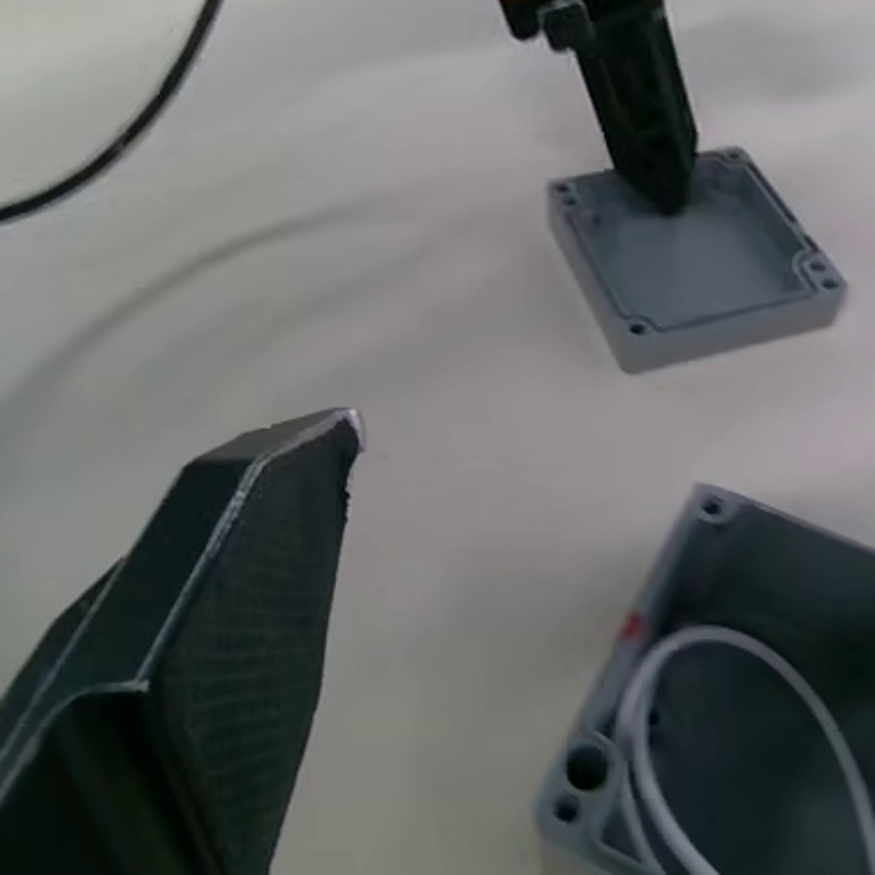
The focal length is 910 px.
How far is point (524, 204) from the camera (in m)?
0.302
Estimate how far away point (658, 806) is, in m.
0.157
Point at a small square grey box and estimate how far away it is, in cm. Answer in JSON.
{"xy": [718, 276], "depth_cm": 27.8}
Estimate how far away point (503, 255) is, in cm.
28.7
